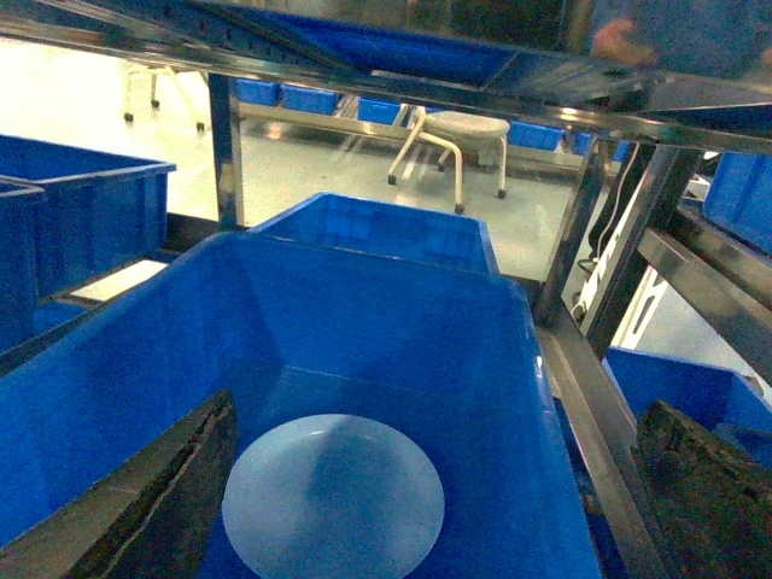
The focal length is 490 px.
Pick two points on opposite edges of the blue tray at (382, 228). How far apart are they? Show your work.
True size ≈ 34.4 cm
Opposite edges: (282, 212), (491, 246)
Size in pixels = √((491 − 282)² + (246 − 212)²) = 212 px
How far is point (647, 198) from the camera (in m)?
0.780
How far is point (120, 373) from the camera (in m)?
0.363
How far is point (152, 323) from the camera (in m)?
0.398
